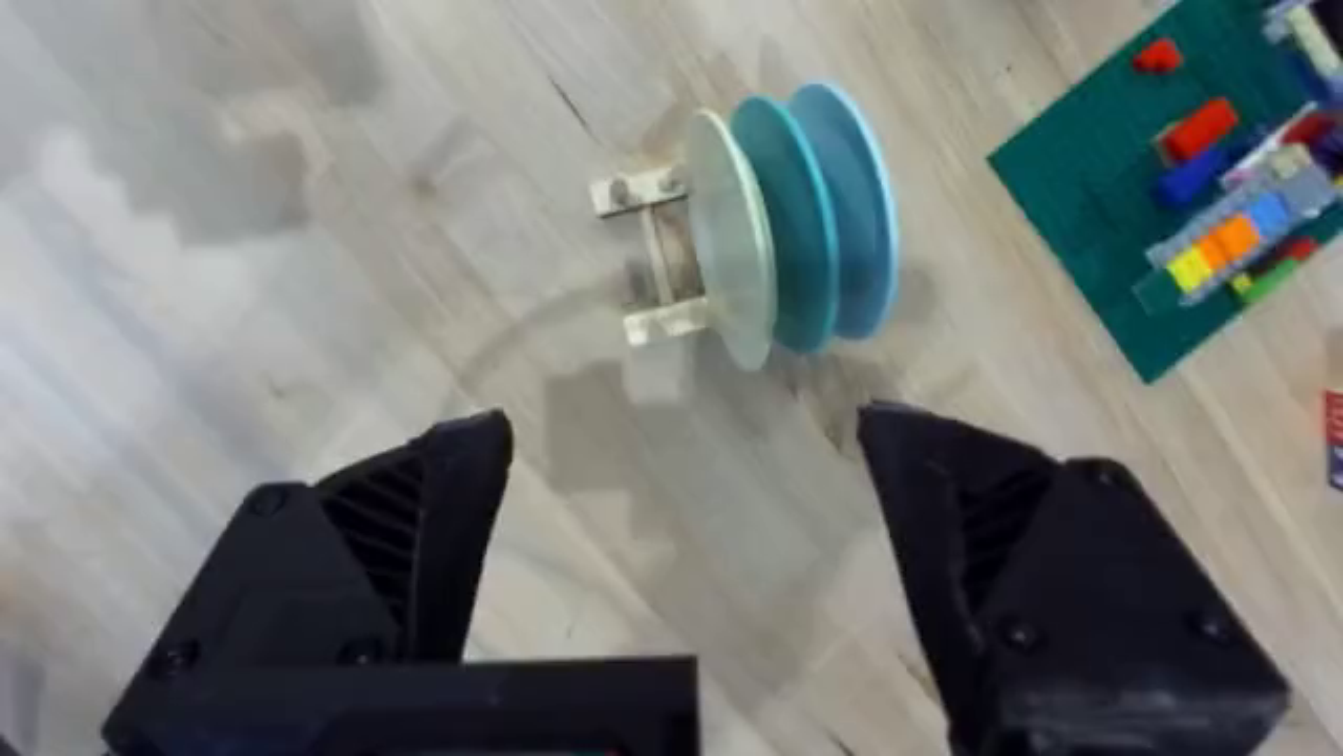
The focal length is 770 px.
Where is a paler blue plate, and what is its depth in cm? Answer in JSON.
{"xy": [859, 200], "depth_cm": 30.5}
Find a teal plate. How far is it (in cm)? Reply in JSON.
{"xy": [794, 211], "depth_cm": 30.7}
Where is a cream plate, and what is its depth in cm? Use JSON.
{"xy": [733, 240], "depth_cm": 32.0}
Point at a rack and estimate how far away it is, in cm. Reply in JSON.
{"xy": [662, 250], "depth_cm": 39.9}
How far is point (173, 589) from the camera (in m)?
0.41
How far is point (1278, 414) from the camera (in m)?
0.45
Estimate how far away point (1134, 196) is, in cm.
41.3
